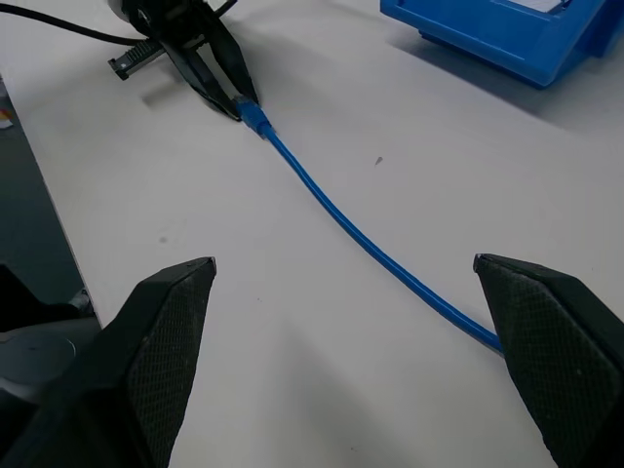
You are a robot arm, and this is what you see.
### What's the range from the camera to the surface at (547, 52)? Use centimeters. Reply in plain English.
About 19.1 cm.

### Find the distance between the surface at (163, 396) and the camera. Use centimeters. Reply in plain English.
6.7 cm from the camera.

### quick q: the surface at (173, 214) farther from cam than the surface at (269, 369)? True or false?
True.

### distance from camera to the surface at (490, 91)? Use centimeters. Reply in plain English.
22.7 cm.

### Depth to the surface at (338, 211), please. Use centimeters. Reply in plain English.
Around 19.6 cm.

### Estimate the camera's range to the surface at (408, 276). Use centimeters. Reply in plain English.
About 16.9 cm.

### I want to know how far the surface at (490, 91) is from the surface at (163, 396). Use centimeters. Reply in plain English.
They're about 23.8 cm apart.

